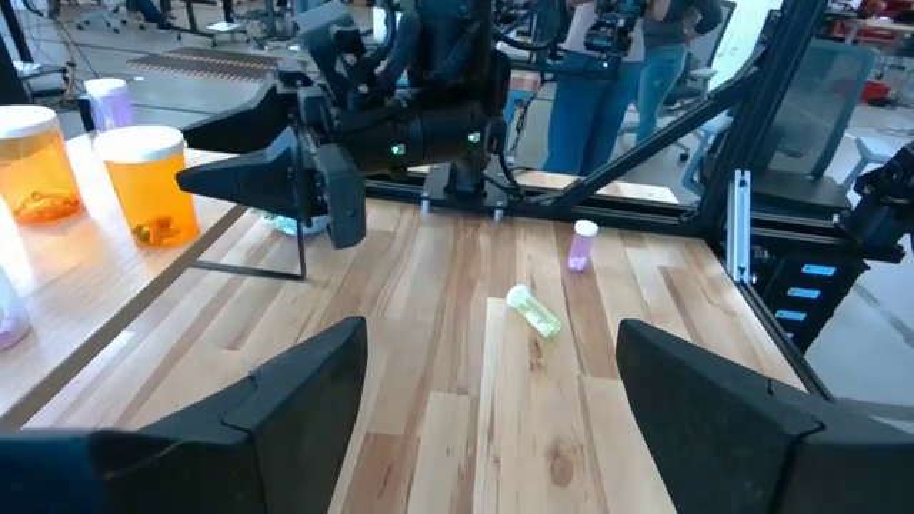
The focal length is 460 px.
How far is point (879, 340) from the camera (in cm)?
175.6
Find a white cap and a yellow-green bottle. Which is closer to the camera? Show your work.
White cap: at (140, 143), depth ≈ 27.8 cm
Yellow-green bottle: at (540, 319), depth ≈ 48.3 cm
Compare the depths: 27.8 < 48.3
Closer: white cap
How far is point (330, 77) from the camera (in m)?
0.273
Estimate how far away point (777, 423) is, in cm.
6.2
